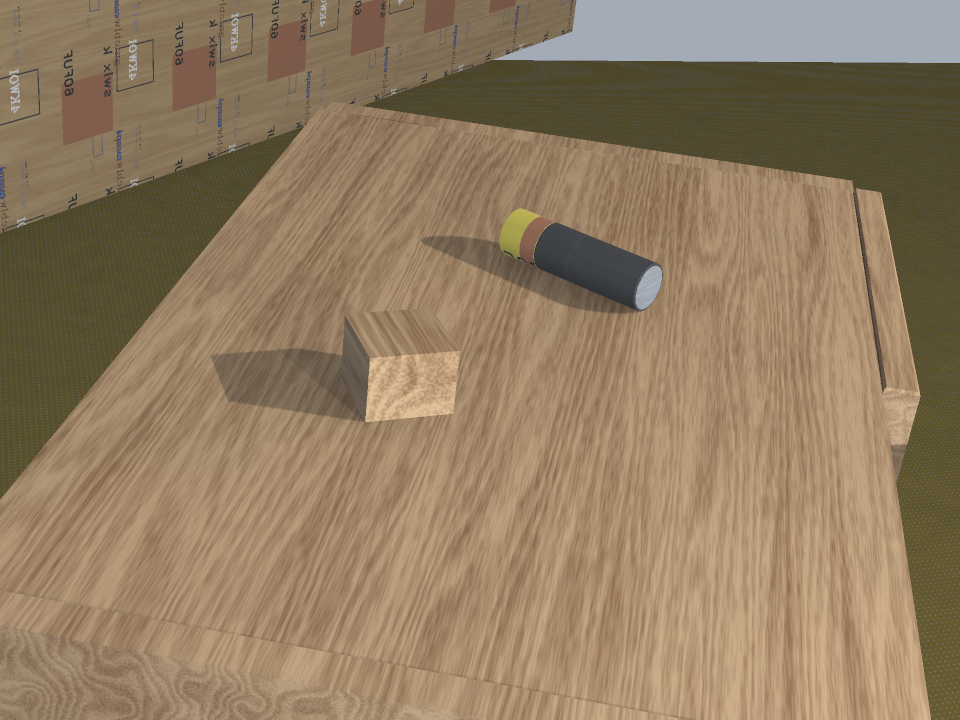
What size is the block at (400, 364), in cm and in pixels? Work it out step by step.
True size ≈ 4.0 cm
Opposite edges: (396, 310), (404, 417)
Size in pixels = sqrt((404 - 396)^2 + (417 - 310)^2) = 107 px
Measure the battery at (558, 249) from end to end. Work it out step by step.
True size ≈ 7.2 cm
Opposite edges: (503, 227), (658, 291)
Size in pixels = sqrt((658 - 503)^2 + (291 - 227)^2) = 168 px
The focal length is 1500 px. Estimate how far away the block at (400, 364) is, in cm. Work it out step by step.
Distance from the camera = focal length * true size / size in pixels = 1500 * 4.0 / 107 = 56.1 cm
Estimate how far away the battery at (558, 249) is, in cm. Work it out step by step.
Distance from the camera = focal length * true size / size in pixels = 1500 * 7.2 / 168 = 64.3 cm
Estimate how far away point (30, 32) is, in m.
3.548
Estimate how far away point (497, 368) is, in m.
0.561
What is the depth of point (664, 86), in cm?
524.1
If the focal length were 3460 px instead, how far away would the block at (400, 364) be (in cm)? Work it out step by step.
Distance from the camera = focal length * true size / size in pixels = 3460 * 4.0 / 107 = 129.3 cm
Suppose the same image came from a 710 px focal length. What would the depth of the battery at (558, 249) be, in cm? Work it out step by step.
Distance from the camera = focal length * true size / size in pixels = 710 * 7.2 / 168 = 30.4 cm
